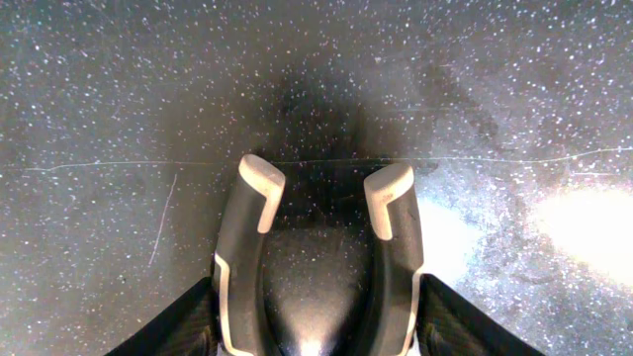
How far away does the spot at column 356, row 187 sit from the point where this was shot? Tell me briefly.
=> Maybe 9.2 cm.
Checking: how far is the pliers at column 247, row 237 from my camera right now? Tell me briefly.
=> It's 8.4 cm away.
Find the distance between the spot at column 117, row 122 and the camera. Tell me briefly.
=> Somewhere near 8.6 cm.
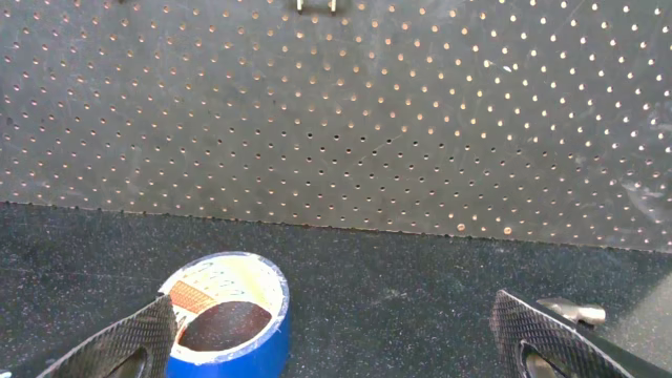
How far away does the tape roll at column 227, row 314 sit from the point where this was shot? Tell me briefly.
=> Maybe 27.5 cm.
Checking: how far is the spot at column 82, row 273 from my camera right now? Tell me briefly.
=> It's 30.4 cm away.
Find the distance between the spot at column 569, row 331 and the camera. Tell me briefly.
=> Somewhere near 7.1 cm.
